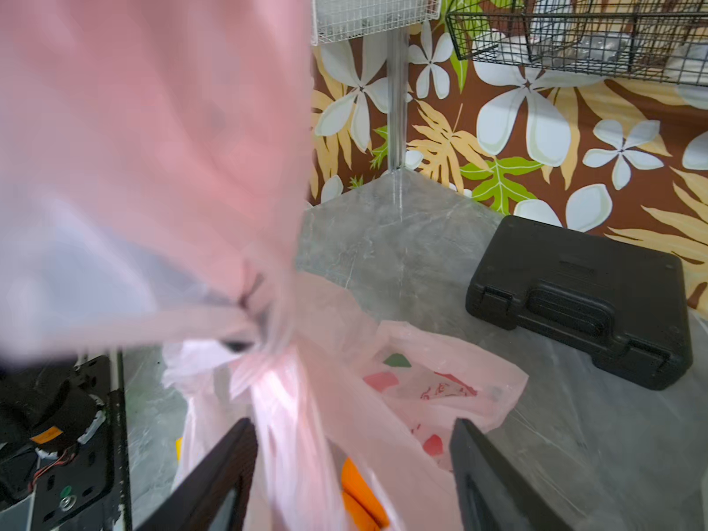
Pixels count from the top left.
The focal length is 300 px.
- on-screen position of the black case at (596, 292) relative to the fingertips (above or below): above
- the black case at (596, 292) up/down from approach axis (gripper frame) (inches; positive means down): 4.3
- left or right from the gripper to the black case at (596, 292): right
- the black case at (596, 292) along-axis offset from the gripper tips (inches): 10.3
